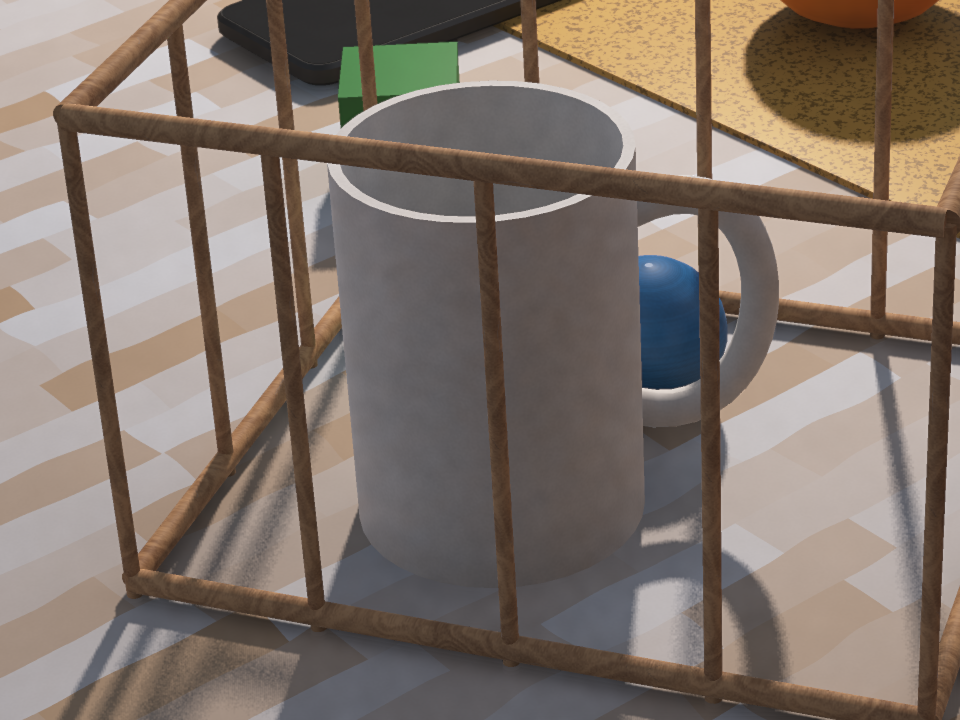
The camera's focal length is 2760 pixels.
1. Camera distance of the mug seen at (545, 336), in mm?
668
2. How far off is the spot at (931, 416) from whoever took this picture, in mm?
597
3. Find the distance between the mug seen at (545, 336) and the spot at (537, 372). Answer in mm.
10
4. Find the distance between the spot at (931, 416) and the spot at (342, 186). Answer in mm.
158
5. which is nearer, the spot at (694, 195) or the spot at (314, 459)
spot at (694, 195)
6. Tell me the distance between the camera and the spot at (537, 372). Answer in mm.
672
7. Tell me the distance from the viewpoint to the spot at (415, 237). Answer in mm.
654
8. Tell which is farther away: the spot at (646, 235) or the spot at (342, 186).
spot at (646, 235)
